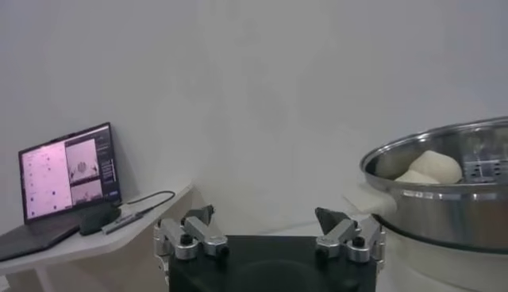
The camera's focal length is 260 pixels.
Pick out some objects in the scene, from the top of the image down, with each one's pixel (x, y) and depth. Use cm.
white steamed bun: [445, 170], 42.7 cm
black laptop: [69, 176], 83.5 cm
white steamed bun: [411, 176], 39.0 cm
metal steamer pot: [471, 214], 25.7 cm
black computer mouse: [92, 222], 56.5 cm

